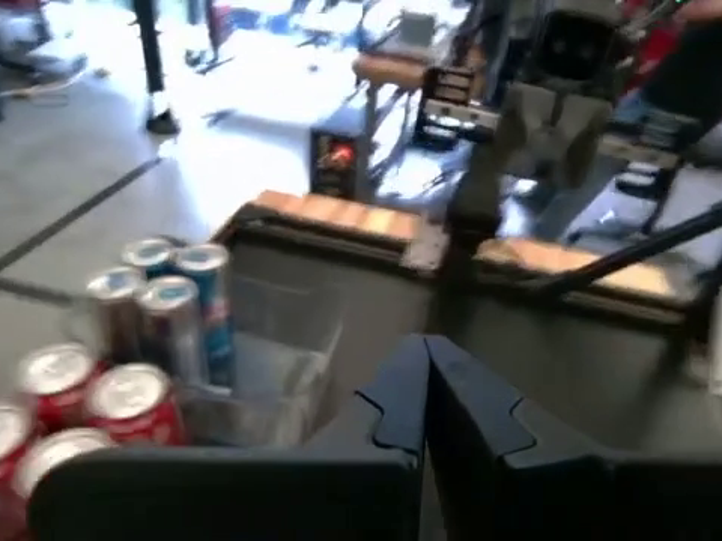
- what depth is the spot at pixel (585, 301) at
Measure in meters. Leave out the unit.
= 0.73
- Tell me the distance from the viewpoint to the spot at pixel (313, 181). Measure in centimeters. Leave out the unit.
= 234
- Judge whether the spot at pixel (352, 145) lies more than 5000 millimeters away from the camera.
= nope
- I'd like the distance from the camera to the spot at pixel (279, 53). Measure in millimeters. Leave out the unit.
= 3769
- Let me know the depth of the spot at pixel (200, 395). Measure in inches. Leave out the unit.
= 21
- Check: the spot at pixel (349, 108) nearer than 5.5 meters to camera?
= yep
